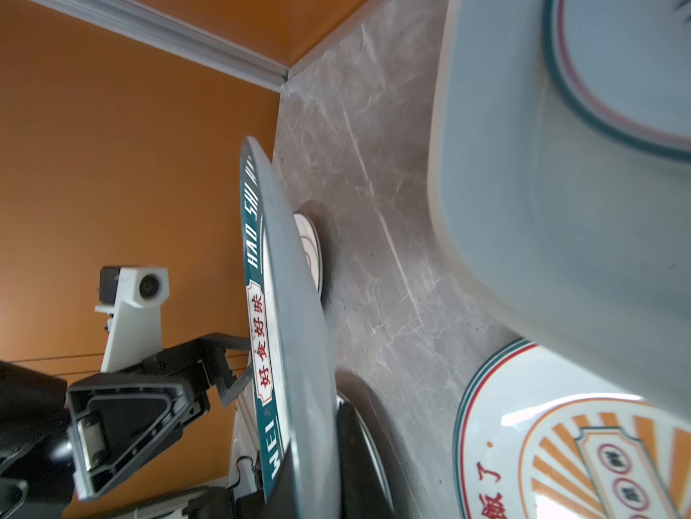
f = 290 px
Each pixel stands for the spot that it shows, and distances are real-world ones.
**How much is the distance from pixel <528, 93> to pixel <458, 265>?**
approximately 12 centimetres

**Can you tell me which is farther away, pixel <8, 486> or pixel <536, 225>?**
pixel <8, 486>

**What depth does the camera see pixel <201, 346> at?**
approximately 28 centimetres

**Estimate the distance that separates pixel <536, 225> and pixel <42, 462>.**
approximately 40 centimetres

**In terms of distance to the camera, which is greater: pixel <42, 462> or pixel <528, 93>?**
pixel <42, 462>

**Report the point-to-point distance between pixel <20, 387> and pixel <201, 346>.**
approximately 13 centimetres

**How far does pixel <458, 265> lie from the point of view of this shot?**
approximately 14 centimetres

